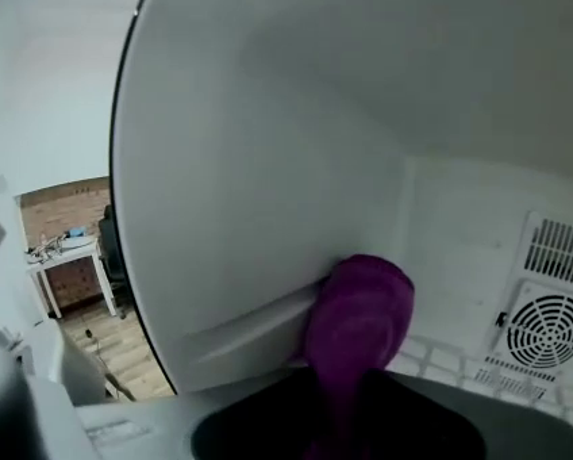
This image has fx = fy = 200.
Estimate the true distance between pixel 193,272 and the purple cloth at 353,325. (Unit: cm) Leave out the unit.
7.8

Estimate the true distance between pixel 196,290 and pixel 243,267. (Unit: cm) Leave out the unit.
2.1

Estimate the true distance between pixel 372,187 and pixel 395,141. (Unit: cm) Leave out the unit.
4.8

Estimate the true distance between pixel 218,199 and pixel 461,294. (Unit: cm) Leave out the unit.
21.6

